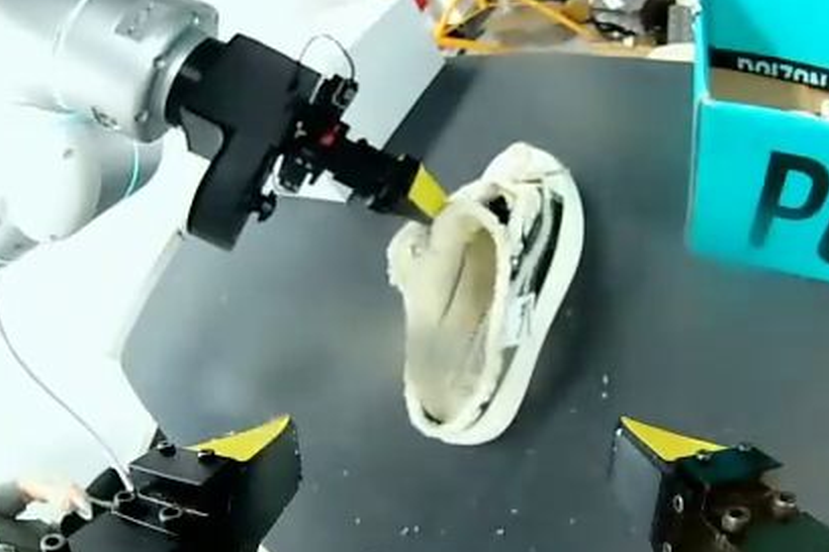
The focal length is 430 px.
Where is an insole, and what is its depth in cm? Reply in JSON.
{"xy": [451, 284], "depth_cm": 32.0}
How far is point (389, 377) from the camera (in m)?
0.365
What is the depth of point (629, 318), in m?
0.312
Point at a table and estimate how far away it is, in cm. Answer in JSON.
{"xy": [462, 510], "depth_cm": 28.3}
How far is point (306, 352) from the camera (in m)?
0.416
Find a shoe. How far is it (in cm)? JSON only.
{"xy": [510, 344], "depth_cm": 28.9}
